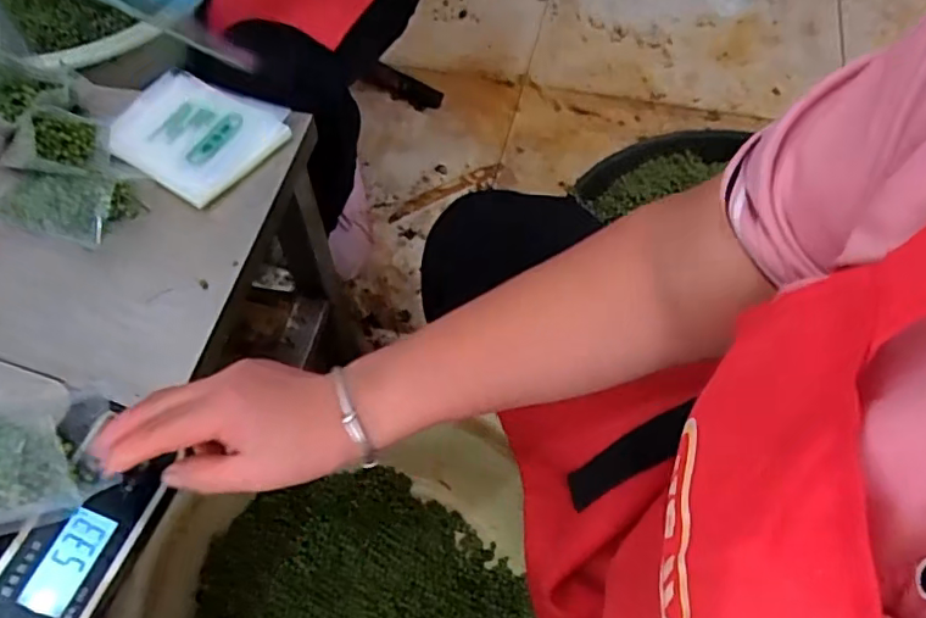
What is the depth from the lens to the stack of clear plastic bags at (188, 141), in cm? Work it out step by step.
Edge pixels: (139, 95), (256, 168)
Actual size across the view ≈ 12.3 cm
Apparent size = √((256 - 139)² + (168 - 95)²) = 138 px
Focal length ≈ 690 px
Distance = focal length × actual size / apparent size = 690 × 12.3 / 138 = 61.5 cm
